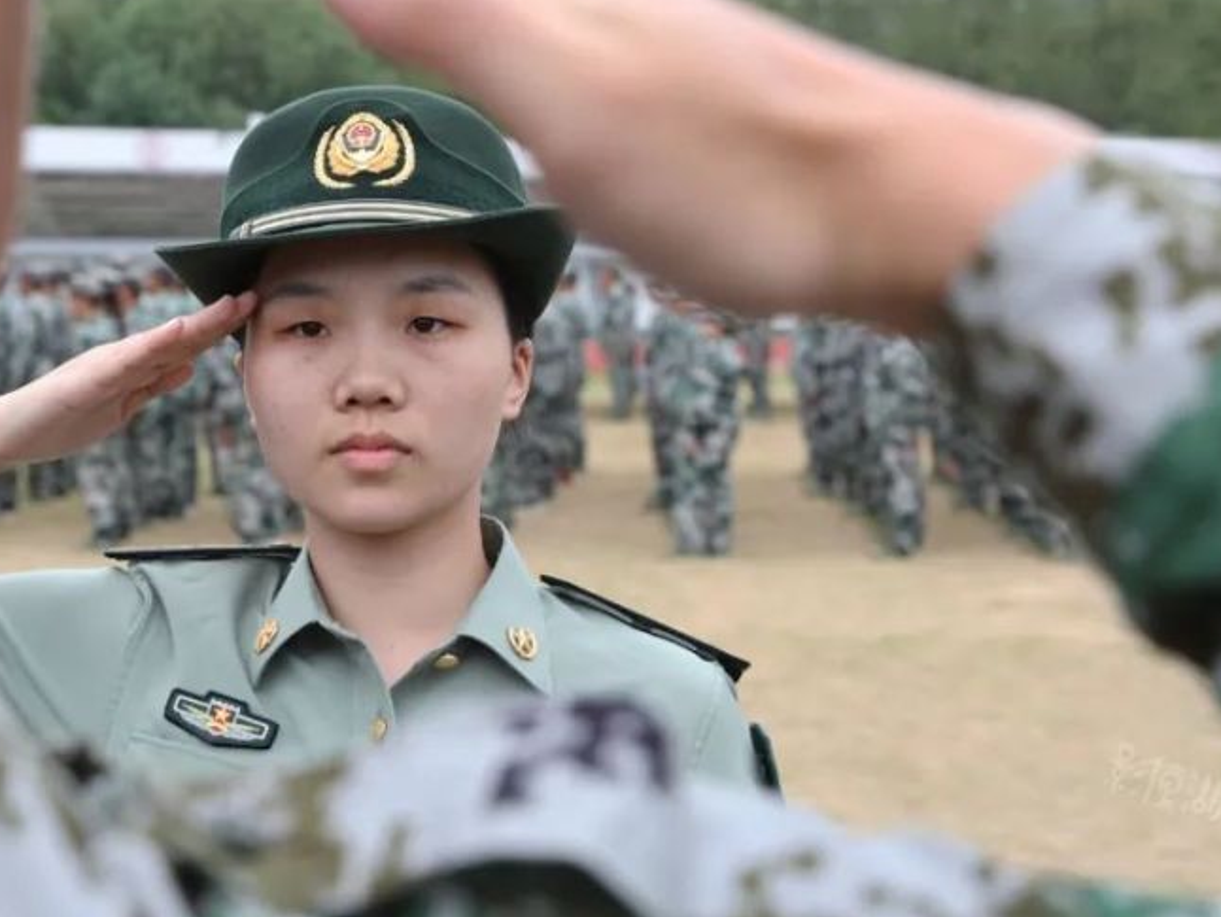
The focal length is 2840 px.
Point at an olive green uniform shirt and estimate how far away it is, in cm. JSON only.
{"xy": [297, 664], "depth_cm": 158.2}
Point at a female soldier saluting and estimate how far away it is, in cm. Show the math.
Position in the image: (367, 473)
Endpoints: (178, 776), (503, 140)
Size in pixels = sqrt((503 - 178)**2 + (776 - 140)**2) = 714 px
Real size ~ 39.5 cm
Distance = focal length * real size / size in pixels = 2840 * 39.5 / 714 = 157.1 cm
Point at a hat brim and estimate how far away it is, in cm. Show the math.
Position in the image: (496, 237)
Endpoints: (163, 259), (571, 248)
Size in pixels = sqrt((571 - 163)**2 + (259 - 248)**2) = 408 px
Real size ~ 23.0 cm
Distance = focal length * real size / size in pixels = 2840 * 23.0 / 408 = 160.1 cm
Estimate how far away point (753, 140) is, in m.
0.93
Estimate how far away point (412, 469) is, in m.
1.56
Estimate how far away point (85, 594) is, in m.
1.57
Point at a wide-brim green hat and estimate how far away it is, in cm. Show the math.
Position in the image: (377, 191)
Endpoints: (161, 248), (558, 210)
Size in pixels = sqrt((558 - 161)**2 + (248 - 210)**2) = 399 px
Real size ~ 22.1 cm
Distance = focal length * real size / size in pixels = 2840 * 22.1 / 399 = 157.3 cm
